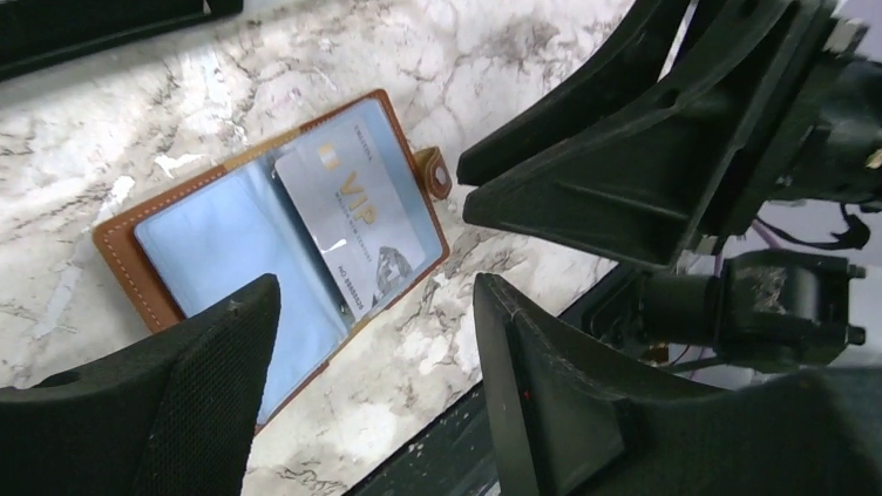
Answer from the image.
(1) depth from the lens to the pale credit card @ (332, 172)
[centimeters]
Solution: Approximately 23.9 cm.
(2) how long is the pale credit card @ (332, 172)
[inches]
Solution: Estimated 3.5 in.
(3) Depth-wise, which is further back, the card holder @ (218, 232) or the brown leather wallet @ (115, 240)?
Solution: The card holder, it's more distant.
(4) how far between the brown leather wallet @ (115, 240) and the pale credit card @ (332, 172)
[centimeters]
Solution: They're about 9.6 cm apart.
